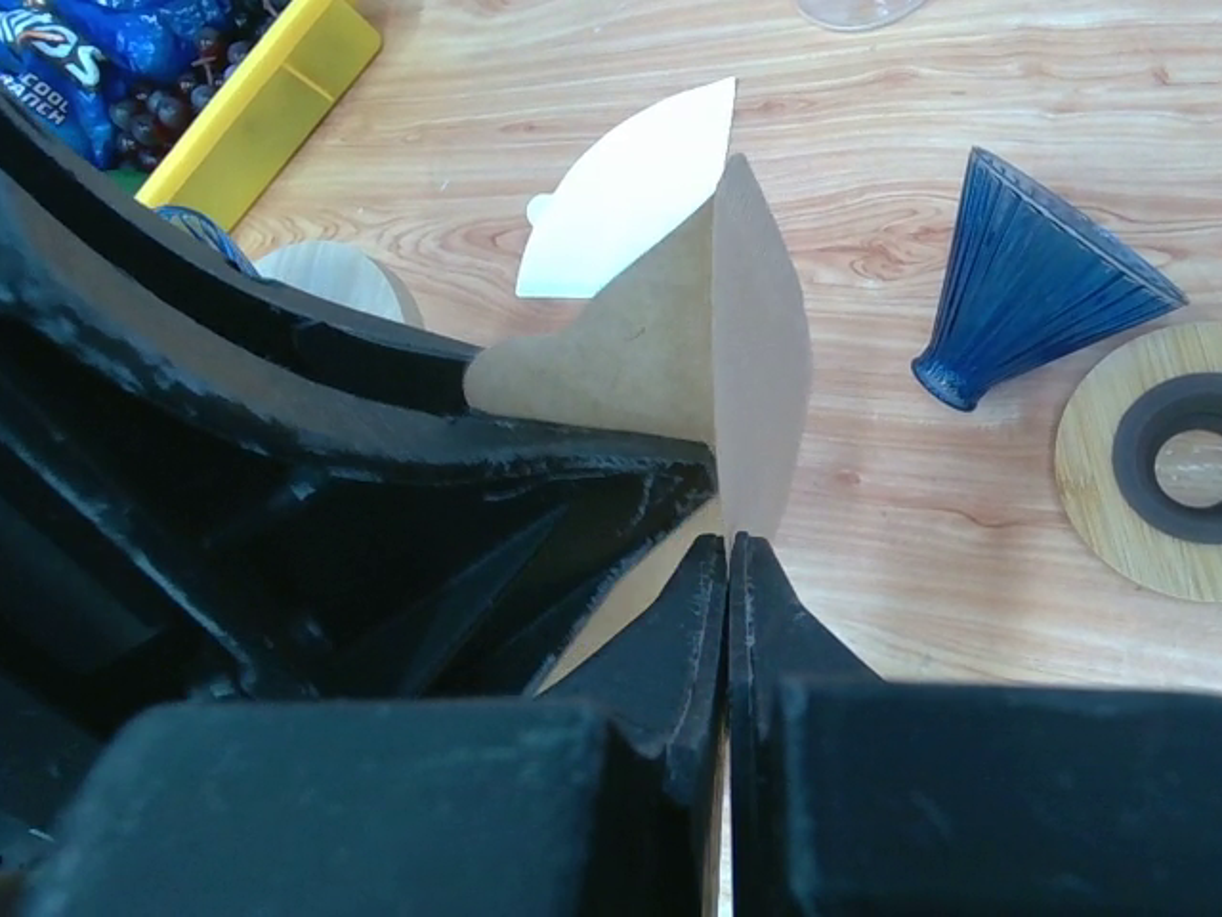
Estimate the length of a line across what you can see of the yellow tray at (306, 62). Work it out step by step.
Real size ~ 5.8 cm
Edge pixels: (224, 86), (298, 146)
Apparent size = sqrt((298 - 224)**2 + (146 - 86)**2) = 95 px
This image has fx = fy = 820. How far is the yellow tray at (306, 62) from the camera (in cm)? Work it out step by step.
Depth = focal length * real size / apparent size = 820 * 5.8 / 95 = 50.1 cm
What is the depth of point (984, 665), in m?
0.319
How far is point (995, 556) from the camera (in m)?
0.326
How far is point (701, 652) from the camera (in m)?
0.090
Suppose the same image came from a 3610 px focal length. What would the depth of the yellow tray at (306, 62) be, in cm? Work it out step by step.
Depth = focal length * real size / apparent size = 3610 * 5.8 / 95 = 220.4 cm
